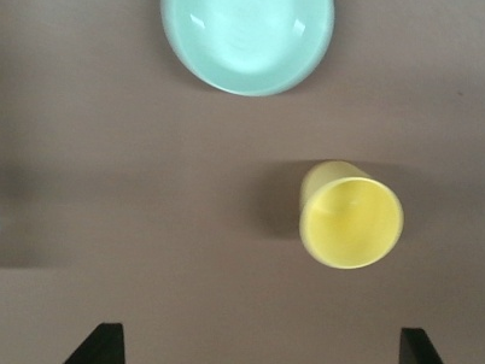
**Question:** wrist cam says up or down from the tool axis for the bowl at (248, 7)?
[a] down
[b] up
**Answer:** [b] up

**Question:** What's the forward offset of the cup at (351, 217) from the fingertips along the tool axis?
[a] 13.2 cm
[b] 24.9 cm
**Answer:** [b] 24.9 cm

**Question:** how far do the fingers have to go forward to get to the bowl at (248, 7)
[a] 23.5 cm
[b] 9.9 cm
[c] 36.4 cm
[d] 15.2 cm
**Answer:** [a] 23.5 cm

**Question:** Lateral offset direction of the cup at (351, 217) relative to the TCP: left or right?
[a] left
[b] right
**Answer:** [b] right

